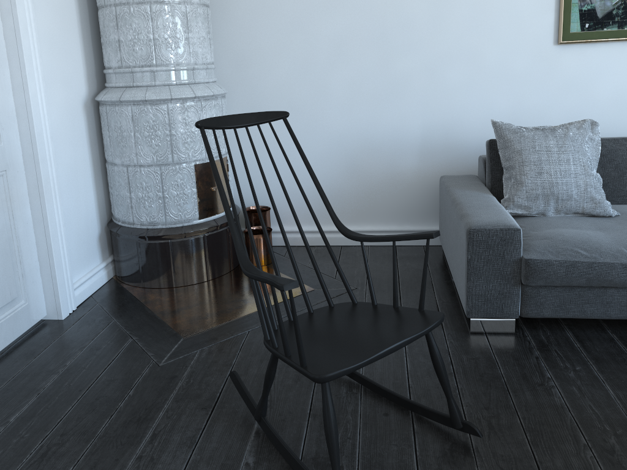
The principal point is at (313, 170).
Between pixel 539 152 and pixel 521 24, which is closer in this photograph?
pixel 539 152

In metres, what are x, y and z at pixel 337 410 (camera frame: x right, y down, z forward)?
(0.08, 0.83, 1.86)

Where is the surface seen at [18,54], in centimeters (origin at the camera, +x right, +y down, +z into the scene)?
(-130, -51, 238)

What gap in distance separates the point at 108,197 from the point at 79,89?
657 mm

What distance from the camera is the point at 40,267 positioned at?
2581 mm

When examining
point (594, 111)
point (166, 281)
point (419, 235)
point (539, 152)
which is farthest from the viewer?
point (594, 111)

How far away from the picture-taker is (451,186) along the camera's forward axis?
2.91 meters

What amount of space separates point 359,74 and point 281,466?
225cm

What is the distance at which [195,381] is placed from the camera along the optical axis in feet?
6.77

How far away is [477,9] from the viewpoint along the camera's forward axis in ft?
10.3

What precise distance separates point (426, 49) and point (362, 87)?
0.44m

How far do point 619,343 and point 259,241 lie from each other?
1.86 m

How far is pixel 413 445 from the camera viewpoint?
1.67 metres

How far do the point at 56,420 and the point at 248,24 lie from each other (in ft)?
7.60

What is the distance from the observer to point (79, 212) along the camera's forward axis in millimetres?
2841

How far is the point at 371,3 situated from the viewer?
10.5 ft

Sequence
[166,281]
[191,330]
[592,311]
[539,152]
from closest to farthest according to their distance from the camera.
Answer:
[592,311] < [191,330] < [539,152] < [166,281]

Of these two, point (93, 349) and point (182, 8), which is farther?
point (182, 8)

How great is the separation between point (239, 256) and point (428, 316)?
0.62 meters

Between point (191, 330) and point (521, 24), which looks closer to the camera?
point (191, 330)

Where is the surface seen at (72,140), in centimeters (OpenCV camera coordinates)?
(-124, -16, 279)

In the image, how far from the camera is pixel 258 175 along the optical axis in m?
3.48

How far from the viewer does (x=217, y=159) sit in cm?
301
